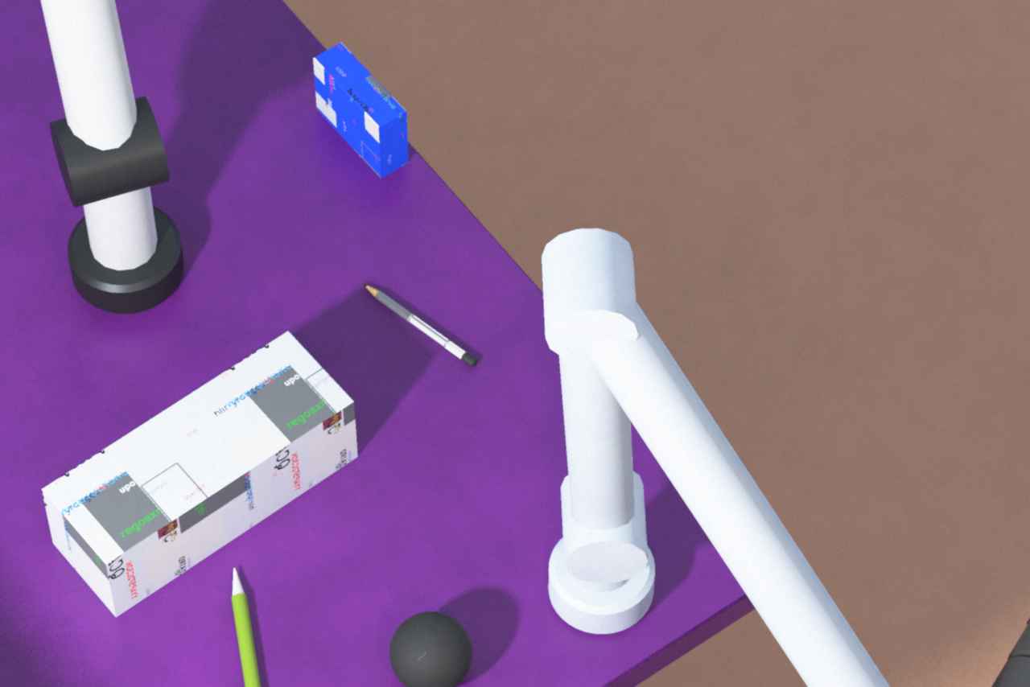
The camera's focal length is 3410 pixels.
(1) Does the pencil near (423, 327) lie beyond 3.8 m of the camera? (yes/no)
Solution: no
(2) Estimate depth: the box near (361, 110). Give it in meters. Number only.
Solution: 2.54
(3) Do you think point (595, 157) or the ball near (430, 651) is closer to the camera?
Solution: ball near (430, 651)
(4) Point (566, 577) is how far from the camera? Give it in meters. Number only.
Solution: 2.35
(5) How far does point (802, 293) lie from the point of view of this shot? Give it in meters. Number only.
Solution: 3.57
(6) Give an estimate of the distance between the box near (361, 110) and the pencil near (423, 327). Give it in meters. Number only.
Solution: 0.17
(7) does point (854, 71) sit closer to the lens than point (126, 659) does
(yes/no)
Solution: no
